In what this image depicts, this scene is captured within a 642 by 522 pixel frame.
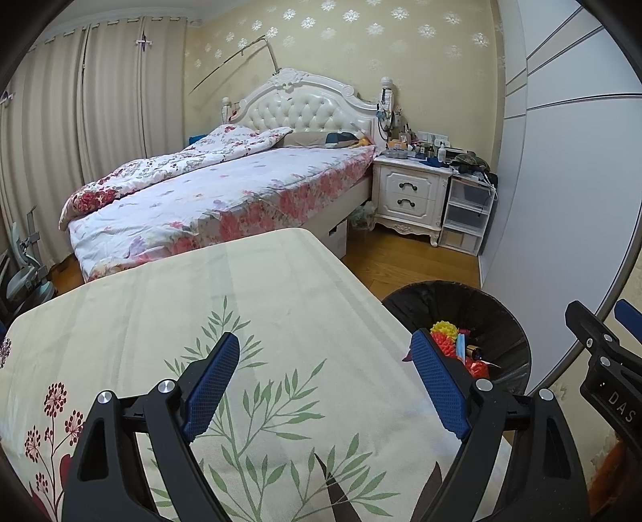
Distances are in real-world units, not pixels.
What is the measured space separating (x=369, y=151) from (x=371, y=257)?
715 millimetres

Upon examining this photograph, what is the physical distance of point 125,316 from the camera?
0.247 meters

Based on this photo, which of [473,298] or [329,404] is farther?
[473,298]

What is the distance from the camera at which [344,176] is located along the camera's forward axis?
4.011 feet

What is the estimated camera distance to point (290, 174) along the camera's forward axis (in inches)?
37.51

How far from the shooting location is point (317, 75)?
1.647m

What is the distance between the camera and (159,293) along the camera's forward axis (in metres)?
0.289

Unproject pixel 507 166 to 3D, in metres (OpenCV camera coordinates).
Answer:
(1.072, -0.606, 1.055)

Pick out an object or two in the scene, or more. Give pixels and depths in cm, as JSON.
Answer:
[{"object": "leaf-print cloth", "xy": [224, 305], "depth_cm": 27.5}, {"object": "bed", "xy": [224, 189], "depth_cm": 76.7}]

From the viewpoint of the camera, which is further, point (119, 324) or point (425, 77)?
point (425, 77)

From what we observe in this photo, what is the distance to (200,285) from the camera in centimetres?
30.5

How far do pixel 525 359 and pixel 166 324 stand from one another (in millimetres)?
491

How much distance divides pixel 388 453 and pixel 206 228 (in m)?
0.618

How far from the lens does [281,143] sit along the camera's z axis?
1.741 meters

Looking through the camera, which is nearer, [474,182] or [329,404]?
[329,404]

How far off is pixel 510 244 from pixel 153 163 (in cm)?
225.1

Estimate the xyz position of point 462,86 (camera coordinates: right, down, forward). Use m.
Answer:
(1.048, -1.397, 1.264)

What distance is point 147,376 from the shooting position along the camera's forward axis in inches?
7.20
